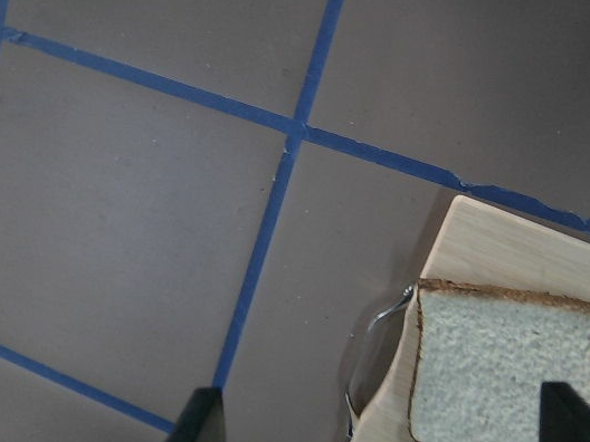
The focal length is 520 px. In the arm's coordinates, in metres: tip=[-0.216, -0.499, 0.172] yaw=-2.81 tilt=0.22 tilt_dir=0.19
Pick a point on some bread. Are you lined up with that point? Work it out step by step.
Bread: at (492, 342)
Spot straight below the gripper: (413, 295)
Error right in the image ≈ 0.043 m
Error up in the image ≈ -0.025 m
Image right, in the arm's axes = (cos(yaw), sin(yaw)) = (cos(-2.81), sin(-2.81)) = (-0.946, -0.326)
Image up, in the arm's axes = (-sin(yaw), cos(yaw)) = (0.326, -0.946)
Move = error right * image right + error up * image up = 0.043 * (-0.946, -0.326) + (-0.025) * (0.326, -0.946) = (-0.049, 0.010) m
Goal = tip + move = (-0.216, -0.499) + (-0.049, 0.010) = (-0.265, -0.489) m
Distance to move = sqrt((-0.049)^2 + 0.010^2) = 0.050 m
Lined up (within 0.02 m)? 0.050 >= 0.02, so no
